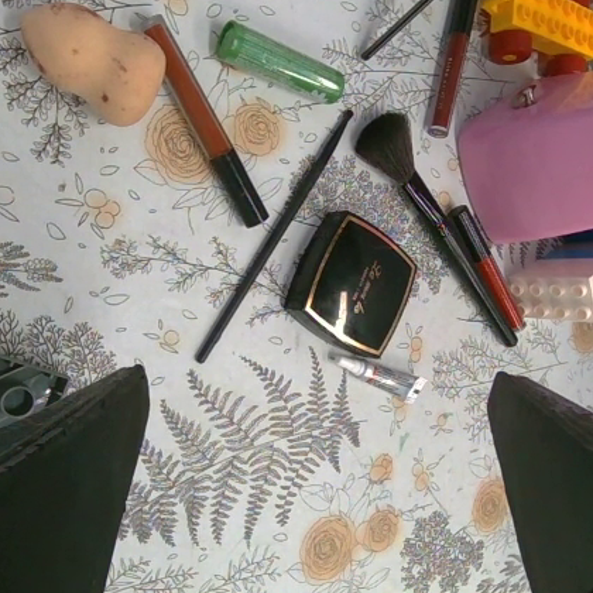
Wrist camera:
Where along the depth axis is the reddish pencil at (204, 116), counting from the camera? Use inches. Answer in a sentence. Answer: In this image, the depth of the reddish pencil at (204, 116) is roughly 11.1 in.
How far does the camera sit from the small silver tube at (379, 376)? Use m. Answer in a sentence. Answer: The distance from the camera to the small silver tube at (379, 376) is 0.355 m.
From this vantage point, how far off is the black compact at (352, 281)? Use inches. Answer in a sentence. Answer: Measured from the camera, the black compact at (352, 281) is 13.0 in away.
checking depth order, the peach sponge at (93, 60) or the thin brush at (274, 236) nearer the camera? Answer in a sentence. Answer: When the peach sponge at (93, 60) and the thin brush at (274, 236) are compared by distance to the camera, the closer is the peach sponge.
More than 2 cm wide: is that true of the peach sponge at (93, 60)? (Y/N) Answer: Y
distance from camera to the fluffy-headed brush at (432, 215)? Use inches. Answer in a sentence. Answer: From the viewpoint of this photo, the fluffy-headed brush at (432, 215) is 14.7 in away.
